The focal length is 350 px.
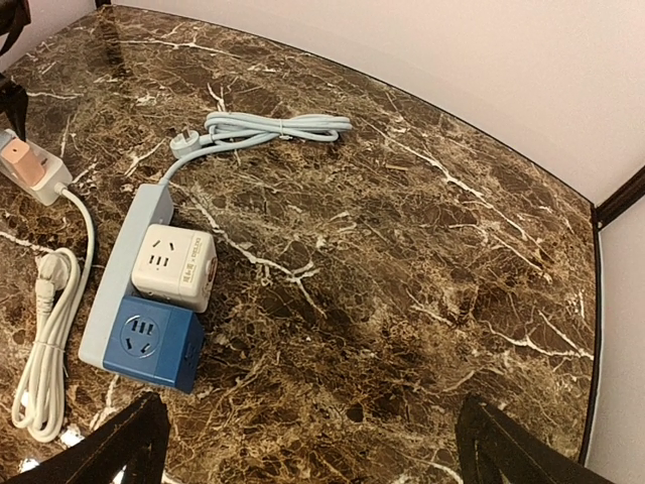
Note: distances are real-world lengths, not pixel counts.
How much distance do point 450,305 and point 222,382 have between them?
0.780 ft

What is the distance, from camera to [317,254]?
1.127ft

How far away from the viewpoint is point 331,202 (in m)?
0.378

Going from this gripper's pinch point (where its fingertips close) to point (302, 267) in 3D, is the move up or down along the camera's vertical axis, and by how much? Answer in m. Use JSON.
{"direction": "up", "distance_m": 0.028}

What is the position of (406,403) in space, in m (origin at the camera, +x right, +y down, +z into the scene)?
(0.085, 0.146, 0.283)

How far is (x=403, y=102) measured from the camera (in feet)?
1.626

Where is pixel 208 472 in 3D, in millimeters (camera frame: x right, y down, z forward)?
(-85, 187, 230)

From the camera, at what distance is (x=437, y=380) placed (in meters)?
0.297

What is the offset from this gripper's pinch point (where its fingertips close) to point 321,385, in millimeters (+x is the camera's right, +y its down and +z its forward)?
(8, 72, 189)

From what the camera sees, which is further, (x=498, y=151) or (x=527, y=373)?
(x=498, y=151)

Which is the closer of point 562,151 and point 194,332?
point 194,332

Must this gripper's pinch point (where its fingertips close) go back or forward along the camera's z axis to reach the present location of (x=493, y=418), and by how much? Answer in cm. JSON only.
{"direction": "back", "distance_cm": 1.9}

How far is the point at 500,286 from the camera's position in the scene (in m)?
0.359

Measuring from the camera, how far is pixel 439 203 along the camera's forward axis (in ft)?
1.327

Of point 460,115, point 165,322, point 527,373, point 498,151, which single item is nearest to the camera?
point 165,322

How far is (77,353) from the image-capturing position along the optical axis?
255mm

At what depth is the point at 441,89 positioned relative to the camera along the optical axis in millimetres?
507

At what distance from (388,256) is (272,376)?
169 mm

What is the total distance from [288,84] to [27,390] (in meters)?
0.498

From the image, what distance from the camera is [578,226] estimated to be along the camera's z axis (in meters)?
0.439

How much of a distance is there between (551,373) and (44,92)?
82.2cm

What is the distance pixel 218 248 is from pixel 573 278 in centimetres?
46.3

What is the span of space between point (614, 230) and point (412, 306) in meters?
0.484

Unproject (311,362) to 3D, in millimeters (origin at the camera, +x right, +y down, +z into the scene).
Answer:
(-1, 105, 291)

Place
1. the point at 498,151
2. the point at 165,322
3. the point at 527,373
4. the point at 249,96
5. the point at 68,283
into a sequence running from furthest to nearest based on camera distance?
the point at 498,151
the point at 249,96
the point at 527,373
the point at 68,283
the point at 165,322

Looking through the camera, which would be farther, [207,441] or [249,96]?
[249,96]

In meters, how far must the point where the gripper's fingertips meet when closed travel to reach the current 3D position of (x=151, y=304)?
0.186
